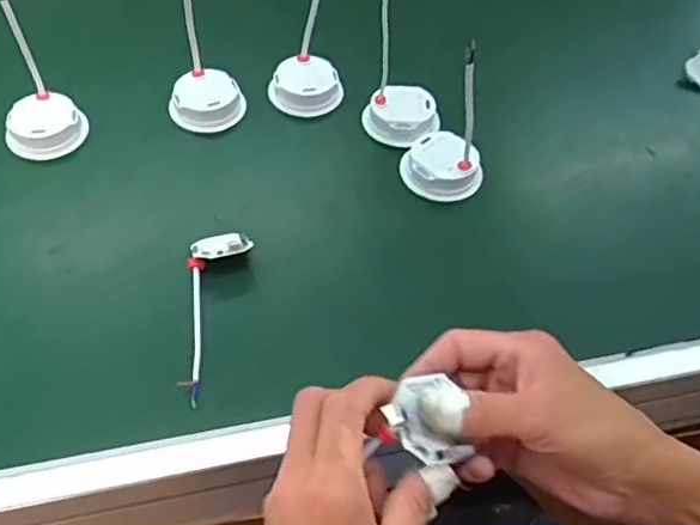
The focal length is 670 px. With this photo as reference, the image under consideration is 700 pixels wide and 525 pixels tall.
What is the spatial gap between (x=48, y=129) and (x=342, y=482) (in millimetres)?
446

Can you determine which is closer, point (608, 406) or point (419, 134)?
point (608, 406)

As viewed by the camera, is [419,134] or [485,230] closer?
[419,134]

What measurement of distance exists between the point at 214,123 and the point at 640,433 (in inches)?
17.56

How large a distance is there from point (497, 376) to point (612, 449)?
0.07m

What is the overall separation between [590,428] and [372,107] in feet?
1.26

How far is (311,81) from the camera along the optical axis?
0.64 m

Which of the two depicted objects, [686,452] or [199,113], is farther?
[199,113]

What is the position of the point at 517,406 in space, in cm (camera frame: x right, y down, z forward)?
(8.3, 7.2, 33.7)

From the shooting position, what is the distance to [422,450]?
35.3 centimetres

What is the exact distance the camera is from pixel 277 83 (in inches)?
25.30

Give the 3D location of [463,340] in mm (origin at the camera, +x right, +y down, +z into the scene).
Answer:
(63, 43, 375)

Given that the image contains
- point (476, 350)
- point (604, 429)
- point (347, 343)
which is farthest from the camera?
point (347, 343)

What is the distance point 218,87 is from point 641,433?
469 mm

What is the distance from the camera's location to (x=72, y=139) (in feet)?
1.96

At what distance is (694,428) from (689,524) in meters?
0.38

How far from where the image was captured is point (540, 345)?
370mm

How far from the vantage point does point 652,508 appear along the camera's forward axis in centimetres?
34.1

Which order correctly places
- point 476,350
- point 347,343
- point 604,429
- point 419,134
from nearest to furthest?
point 604,429, point 476,350, point 419,134, point 347,343

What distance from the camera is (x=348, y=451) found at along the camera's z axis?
0.30m

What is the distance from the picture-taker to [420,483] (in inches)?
13.32

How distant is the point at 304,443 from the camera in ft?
1.03

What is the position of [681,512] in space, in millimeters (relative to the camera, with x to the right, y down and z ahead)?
(164, 124, 339)
